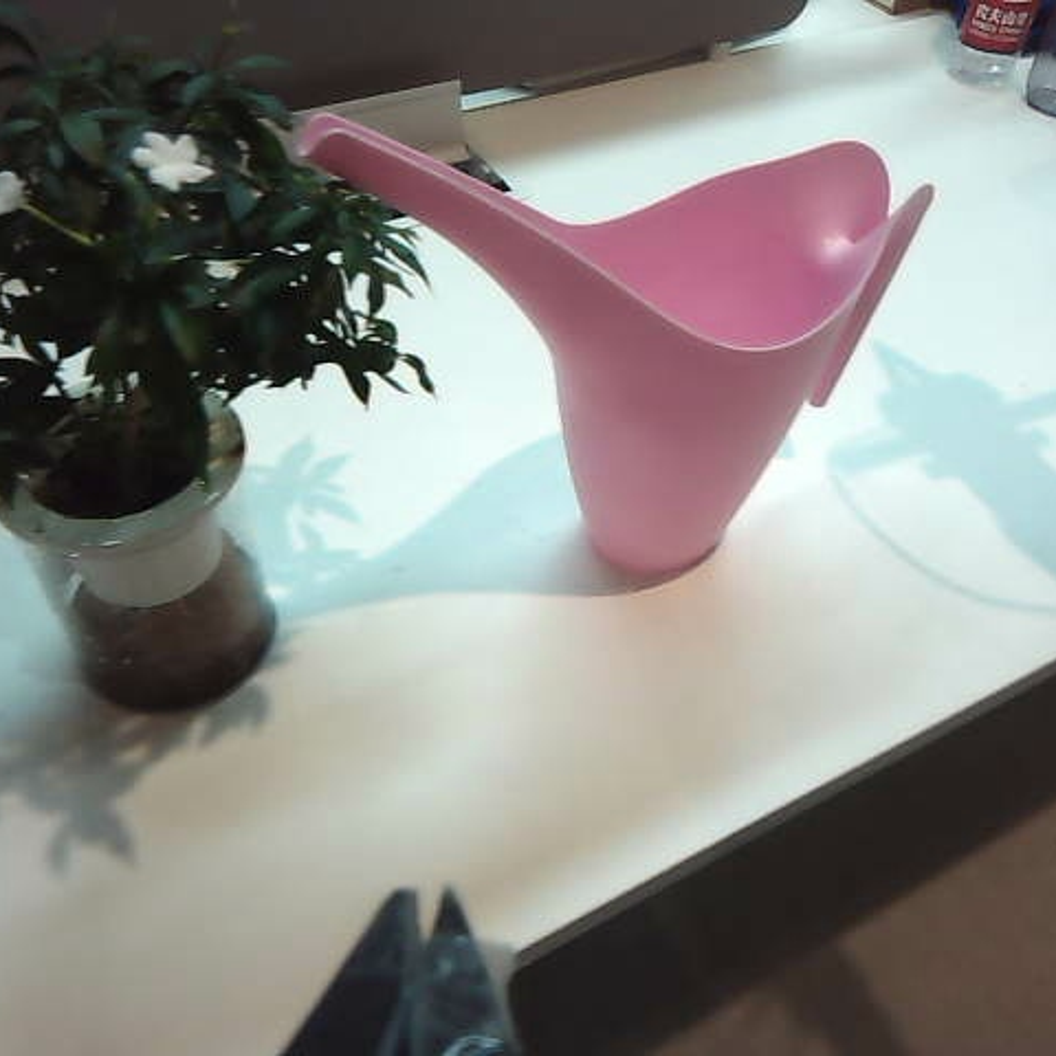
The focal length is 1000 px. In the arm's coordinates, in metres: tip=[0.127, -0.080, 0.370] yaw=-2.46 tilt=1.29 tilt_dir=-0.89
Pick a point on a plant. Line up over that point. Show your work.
Plant: pixel (60, 317)
Where the gripper would land: below the image
Offset right in the image: about -0.133 m
Offset up in the image: about 0.220 m
Image right, in the arm's axes = (cos(yaw), sin(yaw)) = (cos(-2.46), sin(-2.46)) = (-0.777, -0.630)
Image up, in the arm's axes = (-sin(yaw), cos(yaw)) = (0.630, -0.777)
Move = offset right * image right + offset up * image up = -0.133 * (-0.777, -0.630) + 0.220 * (0.630, -0.777) = (0.242, -0.087) m
Goal = tip + move = (0.127, -0.080) + (0.242, -0.087) = (0.369, -0.167) m
Distance to move = sqrt(0.242^2 + (-0.087)^2) = 0.257 m
Lined up before moving (within 0.02 m)? 0.257 >= 0.02, so no
